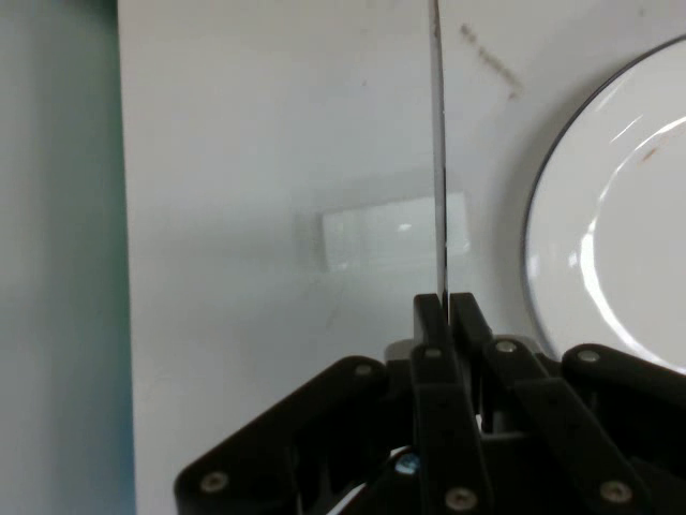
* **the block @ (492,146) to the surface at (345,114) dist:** not visible
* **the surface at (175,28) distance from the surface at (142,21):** 2.2 centimeters
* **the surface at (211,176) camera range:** 36.3 centimeters
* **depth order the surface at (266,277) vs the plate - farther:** the surface at (266,277)
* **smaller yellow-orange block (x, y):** no smaller yellow-orange block visible
